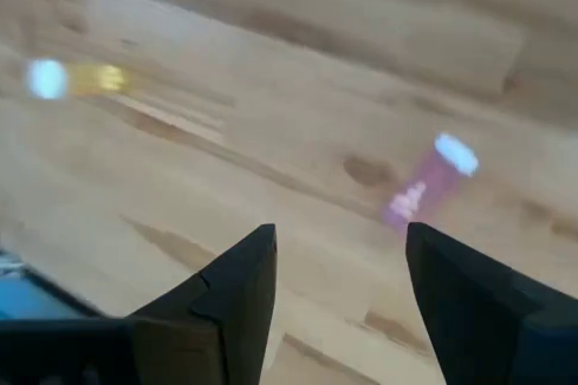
[request] Suppose the pink bottle at pixel (449, 164) was accidentally set down in the yellow white-capped bottle at pixel (60, 79)'s spot. To return it, should it go left or right in this view?
[reply] right
[request] A stop to keep the pink bottle at pixel (449, 164) from being dragged toward the gripper should go on which side of the pink bottle at pixel (449, 164), left or right, in the camera's view?
[reply] left
